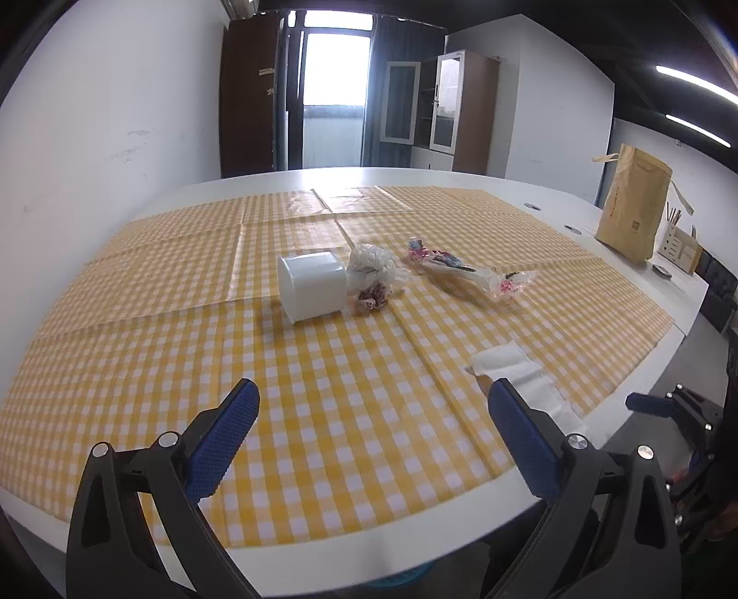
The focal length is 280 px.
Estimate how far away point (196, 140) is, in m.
1.25
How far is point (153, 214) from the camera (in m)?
0.60
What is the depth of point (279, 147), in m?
2.73
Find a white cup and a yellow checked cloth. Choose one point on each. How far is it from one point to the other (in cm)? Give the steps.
White cup: pixel (311, 279), depth ≈ 26.6 cm
Yellow checked cloth: pixel (375, 427), depth ≈ 20.0 cm
Offset across the image ≈ 13.1 cm
Depth offset = 26.6 − 20.0 = 6.6 cm
Total distance = √(offset across the image² + depth offset²) = √(13.1² + 6.6²) = 14.7 cm
